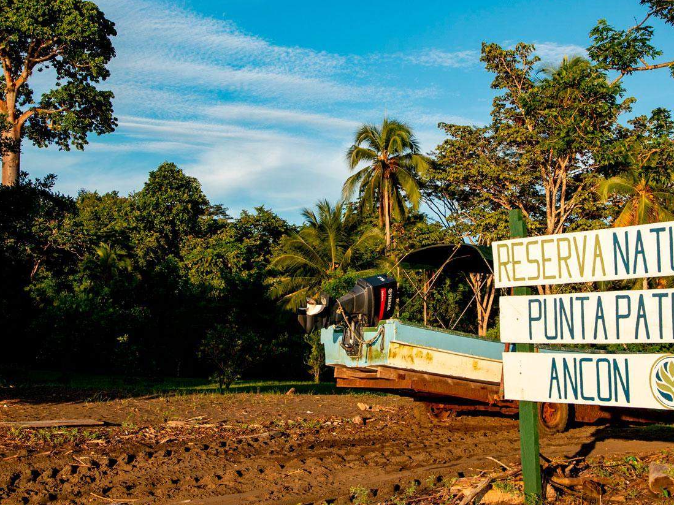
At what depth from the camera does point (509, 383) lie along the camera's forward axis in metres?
5.64

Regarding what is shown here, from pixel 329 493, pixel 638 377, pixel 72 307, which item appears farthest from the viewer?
pixel 72 307

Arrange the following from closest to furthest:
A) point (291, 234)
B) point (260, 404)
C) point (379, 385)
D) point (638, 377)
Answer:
point (638, 377) < point (379, 385) < point (260, 404) < point (291, 234)

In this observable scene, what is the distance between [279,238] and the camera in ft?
109

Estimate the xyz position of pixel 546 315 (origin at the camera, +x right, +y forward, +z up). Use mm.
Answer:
(1642, 5567, -493)

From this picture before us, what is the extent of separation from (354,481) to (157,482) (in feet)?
6.88

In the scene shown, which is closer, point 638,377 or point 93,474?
point 638,377

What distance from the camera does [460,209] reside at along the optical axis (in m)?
24.7

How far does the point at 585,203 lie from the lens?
850 inches

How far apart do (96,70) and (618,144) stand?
82.3ft

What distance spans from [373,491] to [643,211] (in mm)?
12049

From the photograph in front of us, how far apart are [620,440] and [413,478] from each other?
137 inches

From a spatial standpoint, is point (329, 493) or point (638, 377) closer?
point (638, 377)

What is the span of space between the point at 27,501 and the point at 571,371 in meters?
5.18

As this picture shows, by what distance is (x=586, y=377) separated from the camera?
5.31 metres

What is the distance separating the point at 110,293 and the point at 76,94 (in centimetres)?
1053

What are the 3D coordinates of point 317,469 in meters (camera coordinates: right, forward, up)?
(-0.21, 8.07, -2.46)

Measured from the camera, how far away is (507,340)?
5770 mm

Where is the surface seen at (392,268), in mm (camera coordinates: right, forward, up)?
(1414, 17998, -399)

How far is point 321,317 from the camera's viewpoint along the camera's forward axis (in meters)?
11.5

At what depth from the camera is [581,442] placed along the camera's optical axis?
30.1 ft

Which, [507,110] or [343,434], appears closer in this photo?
[343,434]

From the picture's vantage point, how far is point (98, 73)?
30.4 metres
